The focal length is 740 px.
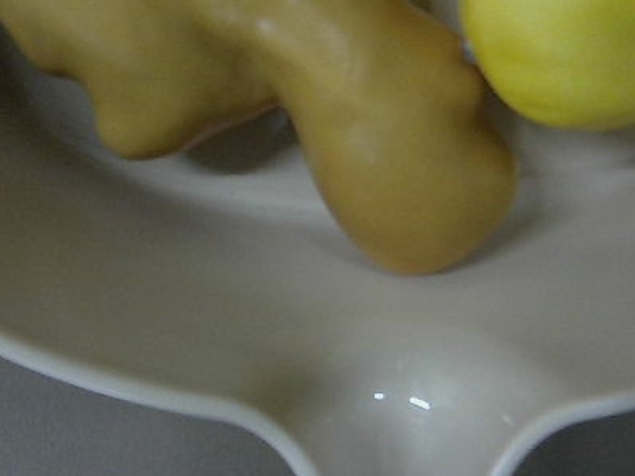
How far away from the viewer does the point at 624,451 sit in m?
0.182

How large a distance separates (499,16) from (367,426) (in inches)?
2.94

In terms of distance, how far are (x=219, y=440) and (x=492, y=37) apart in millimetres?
115

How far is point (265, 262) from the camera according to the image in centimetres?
15.7

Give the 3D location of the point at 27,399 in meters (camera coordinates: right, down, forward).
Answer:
(-0.069, 0.039, 0.178)

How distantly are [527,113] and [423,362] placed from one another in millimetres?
50

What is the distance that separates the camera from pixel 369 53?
0.128 metres

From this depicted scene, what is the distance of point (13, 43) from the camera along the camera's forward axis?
157 millimetres

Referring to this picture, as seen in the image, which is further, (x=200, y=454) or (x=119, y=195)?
(x=200, y=454)

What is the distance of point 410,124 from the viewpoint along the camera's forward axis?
0.130 m

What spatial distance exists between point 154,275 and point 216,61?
0.044m

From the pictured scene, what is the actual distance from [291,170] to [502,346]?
0.196ft

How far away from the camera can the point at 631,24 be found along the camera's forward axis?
0.365 feet

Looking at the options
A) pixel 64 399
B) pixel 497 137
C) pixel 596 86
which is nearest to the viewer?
pixel 596 86

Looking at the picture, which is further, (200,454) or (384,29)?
(200,454)

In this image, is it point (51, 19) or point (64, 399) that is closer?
point (51, 19)

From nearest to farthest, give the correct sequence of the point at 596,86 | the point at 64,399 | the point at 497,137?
the point at 596,86, the point at 497,137, the point at 64,399

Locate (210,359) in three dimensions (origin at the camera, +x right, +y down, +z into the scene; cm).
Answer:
(-1.9, 2.1, 13.0)

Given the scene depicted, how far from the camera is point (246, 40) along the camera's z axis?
13.1cm

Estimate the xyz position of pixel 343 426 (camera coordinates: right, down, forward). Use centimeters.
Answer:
(0.5, 3.4, 13.3)

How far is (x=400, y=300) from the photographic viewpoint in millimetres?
150

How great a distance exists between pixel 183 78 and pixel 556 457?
5.04 inches

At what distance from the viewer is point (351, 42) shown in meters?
0.127
